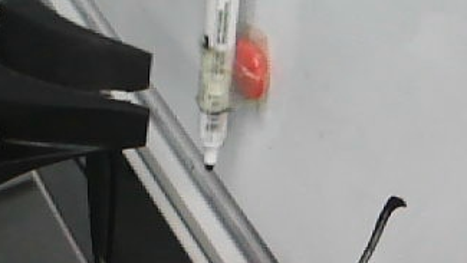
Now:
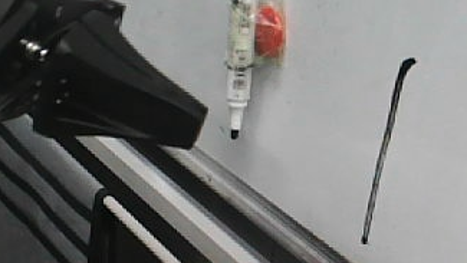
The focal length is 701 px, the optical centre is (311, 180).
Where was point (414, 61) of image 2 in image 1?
[403, 203]
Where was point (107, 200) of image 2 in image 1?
hidden
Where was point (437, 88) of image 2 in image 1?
[425, 249]
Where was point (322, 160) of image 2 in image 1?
[301, 227]
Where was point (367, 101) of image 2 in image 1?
[350, 207]
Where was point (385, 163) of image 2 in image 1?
out of view
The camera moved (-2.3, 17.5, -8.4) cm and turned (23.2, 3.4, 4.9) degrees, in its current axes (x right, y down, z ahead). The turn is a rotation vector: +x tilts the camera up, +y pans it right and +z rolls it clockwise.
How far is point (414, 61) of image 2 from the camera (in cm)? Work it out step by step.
Same point in image 1: (403, 203)
Lens distortion: small
With the camera's turn undone = (403, 203) rotated by (-23.2, -3.4, -4.9) degrees = (382, 499)
Shift in y = 499 - 61 = 438 px
Pixels from centre = 499 - 180 = 319 px
Depth = (focal length * move down - pixels from centre * move ahead) / shift = (701 * 17.5 - 319 * (-8.4)) / 438 = (12267.5 - (-2679.6)) / 438 = 14947.1 / 438 = 34.1 cm
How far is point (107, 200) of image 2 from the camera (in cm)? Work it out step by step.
Same point in image 1: hidden, so can't triangulate
Depth by eye ≈ 63.7 cm
